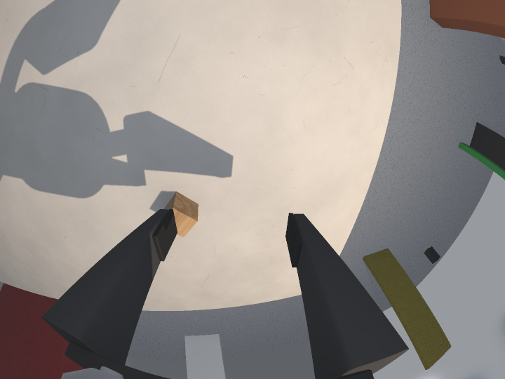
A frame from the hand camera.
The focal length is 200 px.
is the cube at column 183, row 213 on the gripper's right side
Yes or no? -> no
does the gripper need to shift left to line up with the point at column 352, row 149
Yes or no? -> no
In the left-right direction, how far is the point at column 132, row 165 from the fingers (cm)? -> left: 7.6 cm
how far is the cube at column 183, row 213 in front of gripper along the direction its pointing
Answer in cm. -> 2.9 cm
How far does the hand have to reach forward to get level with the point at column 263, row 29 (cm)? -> 4.2 cm
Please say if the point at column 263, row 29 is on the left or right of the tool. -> right
